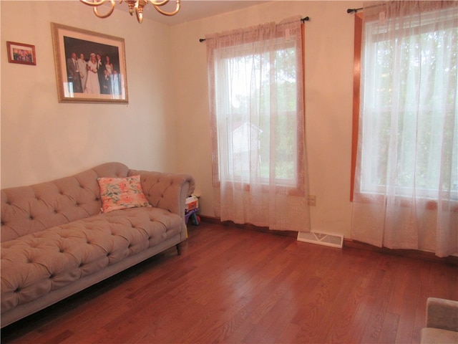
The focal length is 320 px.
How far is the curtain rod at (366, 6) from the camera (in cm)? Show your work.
Endpoints: (346, 12), (384, 1)
True size ≈ 34.8 cm
Size in the image = sqrt((384 - 346)^2 + (12 - 1)^2) = 40 px
Distance = focal length * true size / size in the image = 320 * 34.8 / 40 = 278.4 cm
